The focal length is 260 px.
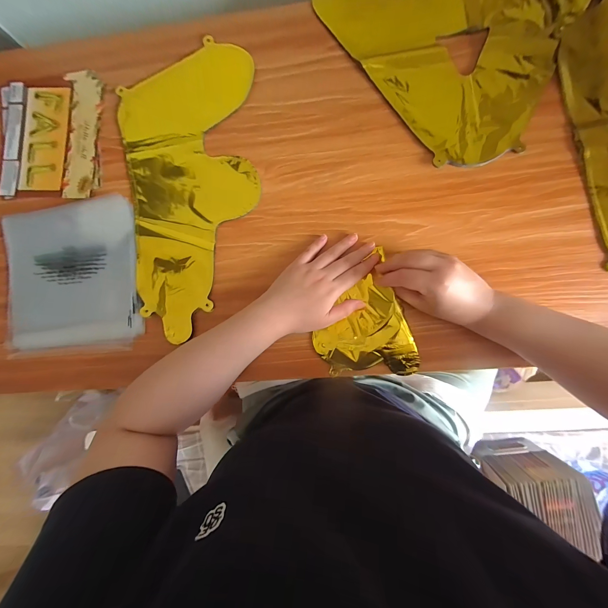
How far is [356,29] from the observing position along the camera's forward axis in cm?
37.4

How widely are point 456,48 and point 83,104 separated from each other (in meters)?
0.56

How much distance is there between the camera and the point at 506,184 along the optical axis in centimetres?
34.5

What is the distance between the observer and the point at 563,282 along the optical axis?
33.9cm

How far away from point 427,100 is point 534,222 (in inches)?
8.72

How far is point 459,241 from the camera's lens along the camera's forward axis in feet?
1.14

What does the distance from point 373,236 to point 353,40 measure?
0.29 meters

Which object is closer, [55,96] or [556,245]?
[556,245]

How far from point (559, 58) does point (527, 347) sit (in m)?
0.39

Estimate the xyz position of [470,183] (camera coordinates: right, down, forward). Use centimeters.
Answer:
(22.6, -16.3, 34.9)

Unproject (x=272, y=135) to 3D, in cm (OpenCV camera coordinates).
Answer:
(-4.6, -24.9, 37.8)

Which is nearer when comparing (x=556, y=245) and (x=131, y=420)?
(x=131, y=420)

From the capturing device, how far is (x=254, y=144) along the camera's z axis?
0.38 m

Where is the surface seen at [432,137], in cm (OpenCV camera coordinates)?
(17.7, -23.0, 35.5)

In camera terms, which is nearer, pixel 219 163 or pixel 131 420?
pixel 131 420

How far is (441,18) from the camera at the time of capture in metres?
0.36

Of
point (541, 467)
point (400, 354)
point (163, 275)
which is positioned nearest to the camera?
point (400, 354)

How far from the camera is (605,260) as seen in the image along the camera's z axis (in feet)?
1.09

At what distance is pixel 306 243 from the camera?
1.230 ft

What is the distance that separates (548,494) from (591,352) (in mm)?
409

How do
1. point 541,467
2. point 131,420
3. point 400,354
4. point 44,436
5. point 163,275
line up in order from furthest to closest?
point 44,436
point 541,467
point 163,275
point 400,354
point 131,420

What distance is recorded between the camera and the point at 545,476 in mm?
501

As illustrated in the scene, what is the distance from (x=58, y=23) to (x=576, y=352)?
3.784 ft
